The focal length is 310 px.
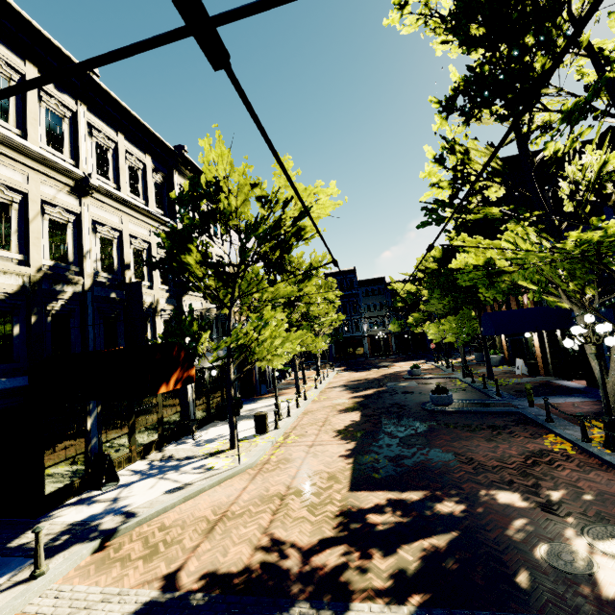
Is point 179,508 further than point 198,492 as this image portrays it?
No

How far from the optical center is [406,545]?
5.79 meters

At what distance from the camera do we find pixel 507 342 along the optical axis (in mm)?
23562

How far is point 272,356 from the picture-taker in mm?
12297

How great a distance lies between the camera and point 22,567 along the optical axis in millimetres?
6160

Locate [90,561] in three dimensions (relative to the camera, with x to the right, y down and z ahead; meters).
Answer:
(-4.46, 5.23, 6.33)

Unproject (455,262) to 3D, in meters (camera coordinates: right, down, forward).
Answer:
(5.97, -1.80, 12.36)

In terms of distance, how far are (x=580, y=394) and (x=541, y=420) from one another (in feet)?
16.0

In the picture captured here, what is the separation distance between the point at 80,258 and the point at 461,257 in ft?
45.3

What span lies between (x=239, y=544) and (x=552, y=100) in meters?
15.1

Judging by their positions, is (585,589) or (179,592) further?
(179,592)

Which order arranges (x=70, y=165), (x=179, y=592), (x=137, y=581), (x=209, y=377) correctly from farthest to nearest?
(x=209, y=377) > (x=70, y=165) > (x=137, y=581) > (x=179, y=592)

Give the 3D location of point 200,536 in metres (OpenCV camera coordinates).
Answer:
(-2.36, 5.04, 6.77)

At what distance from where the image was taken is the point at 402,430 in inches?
486

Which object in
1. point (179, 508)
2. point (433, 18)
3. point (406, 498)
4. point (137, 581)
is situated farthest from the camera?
point (433, 18)

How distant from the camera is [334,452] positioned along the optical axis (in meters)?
10.8

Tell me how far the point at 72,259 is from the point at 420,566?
12467 millimetres

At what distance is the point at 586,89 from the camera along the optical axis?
997cm

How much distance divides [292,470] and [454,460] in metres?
4.87

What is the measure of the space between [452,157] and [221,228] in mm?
10021

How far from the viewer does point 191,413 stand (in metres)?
14.8

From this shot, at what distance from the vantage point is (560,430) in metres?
10.0

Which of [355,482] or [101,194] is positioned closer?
[355,482]
